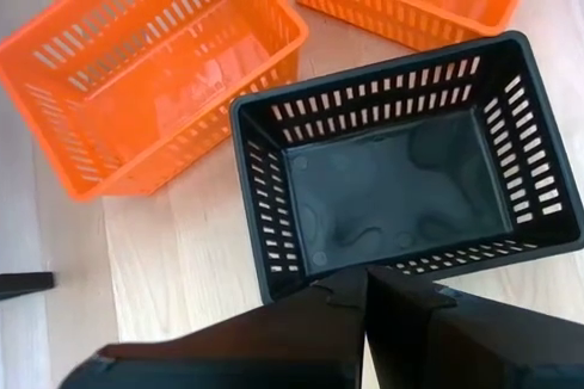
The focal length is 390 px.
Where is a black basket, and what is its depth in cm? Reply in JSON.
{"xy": [404, 168], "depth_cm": 23.9}
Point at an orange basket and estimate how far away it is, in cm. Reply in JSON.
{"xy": [125, 72], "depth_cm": 27.2}
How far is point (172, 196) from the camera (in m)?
0.256
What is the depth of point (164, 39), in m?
0.272
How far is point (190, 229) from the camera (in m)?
0.251
